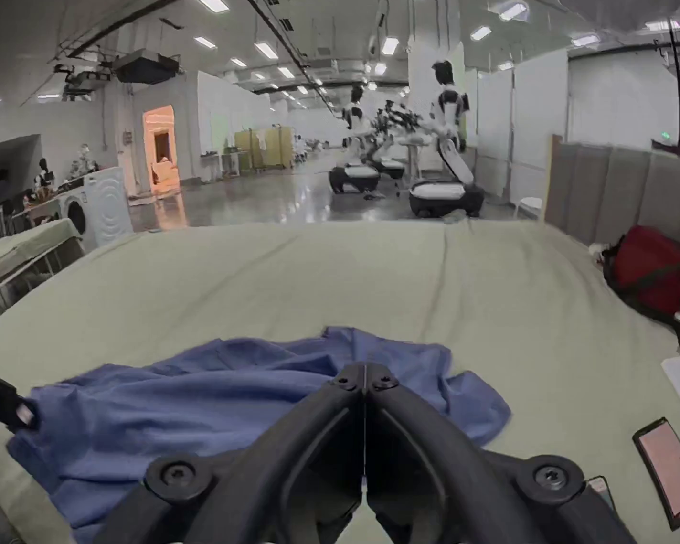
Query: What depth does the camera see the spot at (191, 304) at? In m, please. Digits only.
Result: 0.5
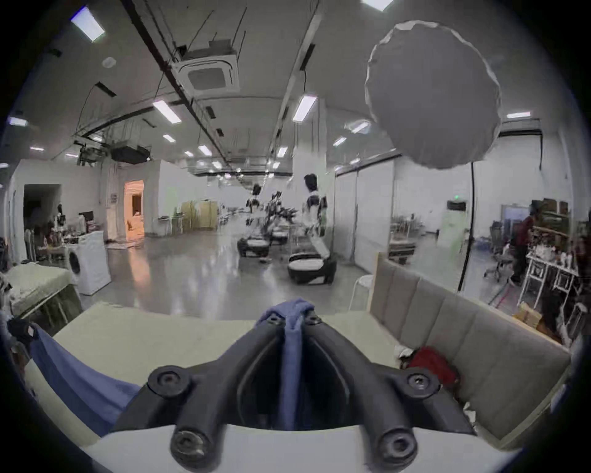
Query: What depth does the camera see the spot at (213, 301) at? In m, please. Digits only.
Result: 2.0
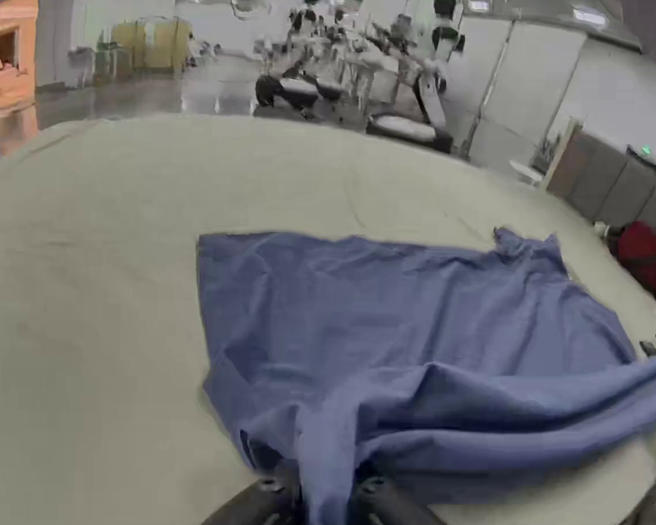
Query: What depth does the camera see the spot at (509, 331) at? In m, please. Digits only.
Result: 0.3
